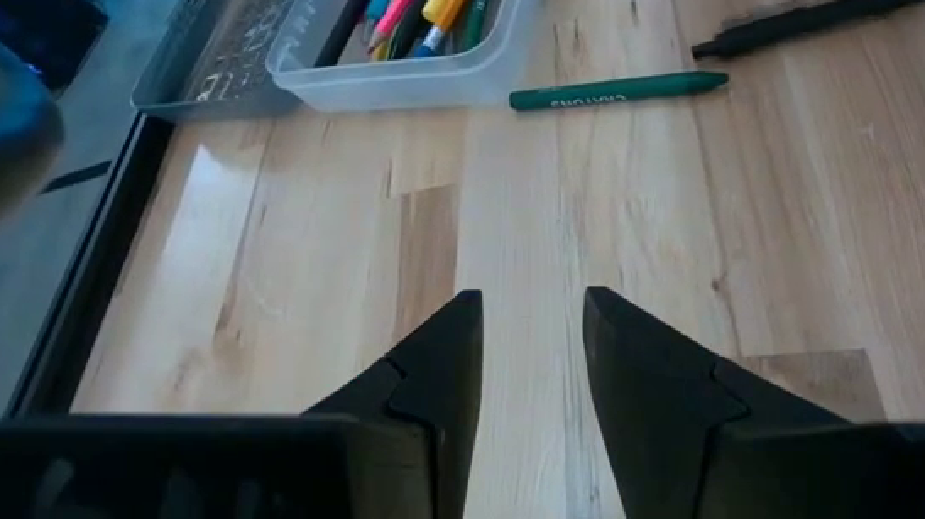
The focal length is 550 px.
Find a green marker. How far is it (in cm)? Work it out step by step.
Location: (678, 85)
Endpoints: (509, 103), (728, 79)
Size in the image = sqrt((728 - 509)**2 + (103 - 79)**2) = 220 px
Physical size ~ 8.9 cm
Depth = focal length * physical size / size in the image = 550 * 8.9 / 220 = 22.2 cm
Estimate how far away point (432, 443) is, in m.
0.058
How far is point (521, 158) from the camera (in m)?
0.233
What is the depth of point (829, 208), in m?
0.172
